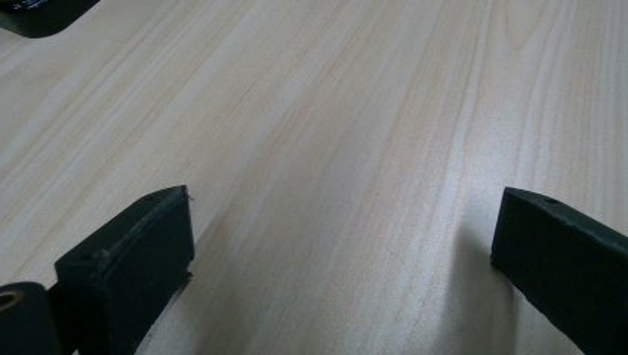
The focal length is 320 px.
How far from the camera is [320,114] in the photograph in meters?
0.13

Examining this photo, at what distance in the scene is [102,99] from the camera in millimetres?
129

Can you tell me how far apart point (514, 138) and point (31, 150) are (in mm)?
183

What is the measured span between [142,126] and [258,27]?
6.9cm

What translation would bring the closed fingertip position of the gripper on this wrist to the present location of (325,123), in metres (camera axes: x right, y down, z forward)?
(-0.005, -0.029, 0.012)

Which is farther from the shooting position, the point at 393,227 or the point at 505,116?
the point at 505,116

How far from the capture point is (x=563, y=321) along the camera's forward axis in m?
0.07

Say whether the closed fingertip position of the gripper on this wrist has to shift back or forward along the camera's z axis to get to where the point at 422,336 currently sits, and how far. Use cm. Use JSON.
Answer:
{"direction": "back", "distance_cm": 2.1}

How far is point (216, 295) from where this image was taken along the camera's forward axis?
0.10 m

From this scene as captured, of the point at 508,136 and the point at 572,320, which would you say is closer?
the point at 572,320

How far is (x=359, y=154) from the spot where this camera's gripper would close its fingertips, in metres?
0.02

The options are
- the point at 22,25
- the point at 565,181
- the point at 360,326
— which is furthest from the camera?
the point at 22,25

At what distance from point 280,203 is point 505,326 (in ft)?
0.26

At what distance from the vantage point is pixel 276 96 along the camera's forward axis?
131 millimetres

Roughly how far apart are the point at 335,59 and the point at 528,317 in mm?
117

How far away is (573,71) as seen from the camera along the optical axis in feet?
0.46

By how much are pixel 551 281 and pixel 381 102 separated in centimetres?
8.4

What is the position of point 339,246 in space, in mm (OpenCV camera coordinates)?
(8, 22, 104)

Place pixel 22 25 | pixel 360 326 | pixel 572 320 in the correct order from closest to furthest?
pixel 572 320
pixel 360 326
pixel 22 25

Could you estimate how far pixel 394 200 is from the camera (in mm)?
112

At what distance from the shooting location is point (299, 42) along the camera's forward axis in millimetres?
145

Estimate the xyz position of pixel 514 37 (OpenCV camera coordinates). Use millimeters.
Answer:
(93, -65, 149)

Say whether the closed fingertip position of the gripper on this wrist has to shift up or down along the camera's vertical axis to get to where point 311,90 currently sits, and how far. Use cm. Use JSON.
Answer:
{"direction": "up", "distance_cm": 4.3}

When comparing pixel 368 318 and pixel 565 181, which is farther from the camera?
pixel 565 181

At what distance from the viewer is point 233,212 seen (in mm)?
109

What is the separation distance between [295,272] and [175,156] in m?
0.06

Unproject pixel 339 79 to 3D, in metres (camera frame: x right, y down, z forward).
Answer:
(0.011, -0.042, 0.136)
